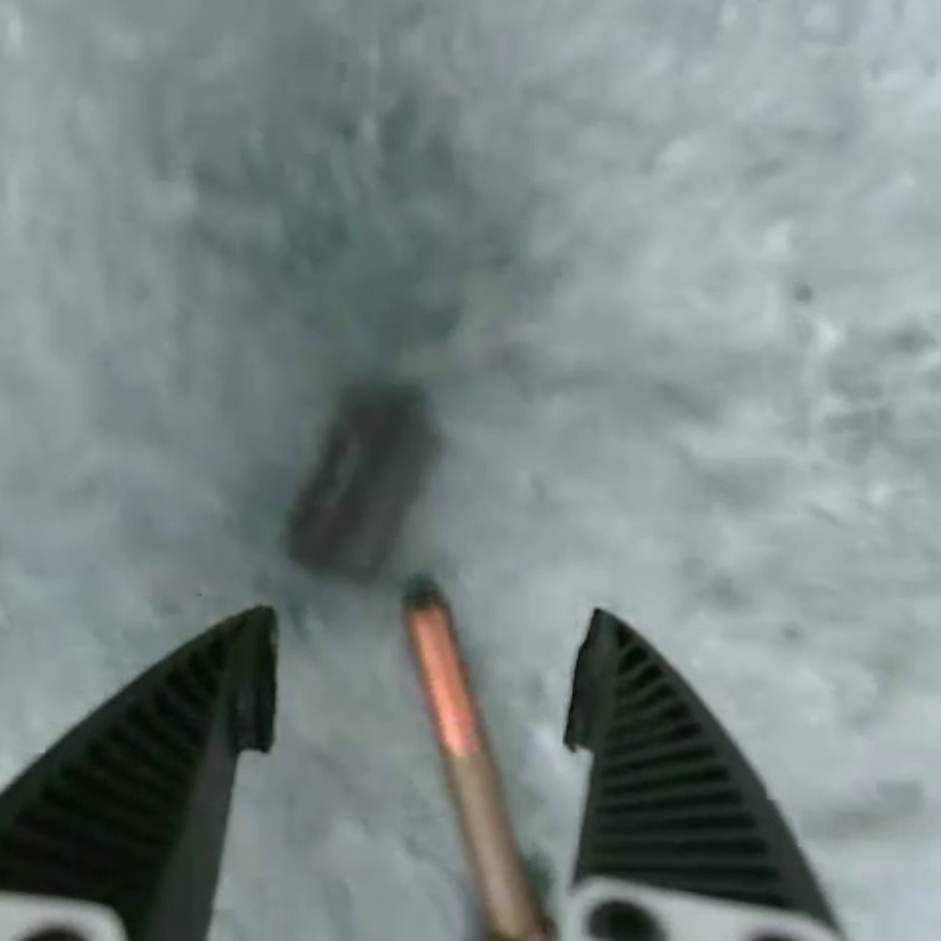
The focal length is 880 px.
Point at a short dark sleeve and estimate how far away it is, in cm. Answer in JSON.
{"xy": [363, 479], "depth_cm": 16.5}
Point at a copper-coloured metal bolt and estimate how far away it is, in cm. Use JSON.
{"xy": [457, 726], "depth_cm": 17.1}
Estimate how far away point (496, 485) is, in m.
0.176
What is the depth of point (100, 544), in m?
0.179
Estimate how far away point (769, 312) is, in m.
0.174
